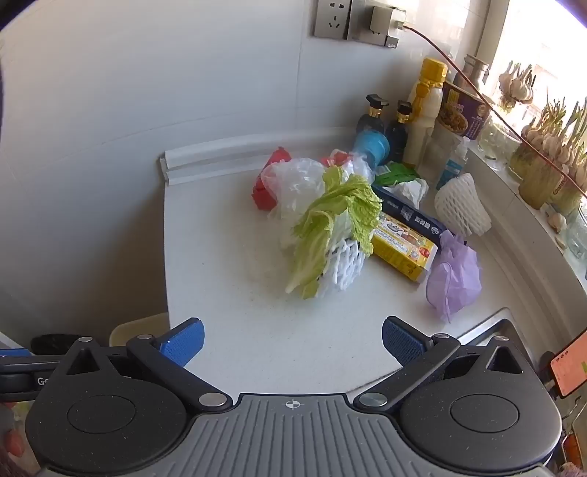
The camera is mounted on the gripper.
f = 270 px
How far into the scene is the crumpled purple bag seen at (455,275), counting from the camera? 336 millimetres
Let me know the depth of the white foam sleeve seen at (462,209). 419 millimetres
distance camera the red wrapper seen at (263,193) 417 millimetres
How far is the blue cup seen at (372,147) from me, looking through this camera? 448 millimetres
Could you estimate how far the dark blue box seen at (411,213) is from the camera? 423 millimetres
